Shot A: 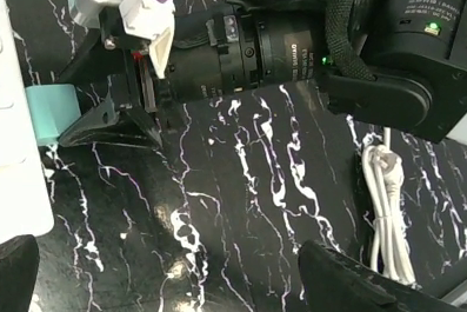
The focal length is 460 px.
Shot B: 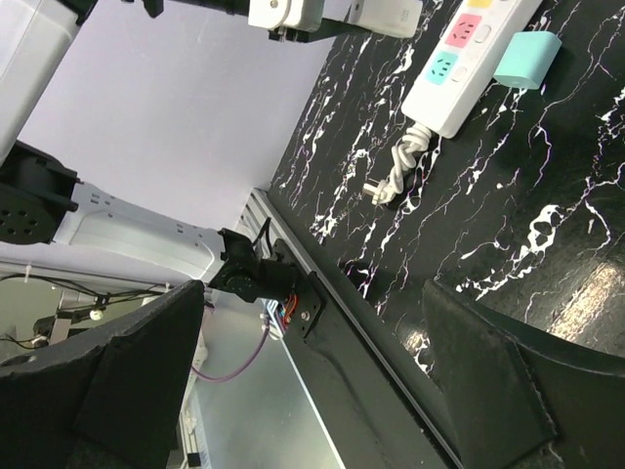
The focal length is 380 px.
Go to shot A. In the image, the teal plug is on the left.
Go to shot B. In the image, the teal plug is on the right.
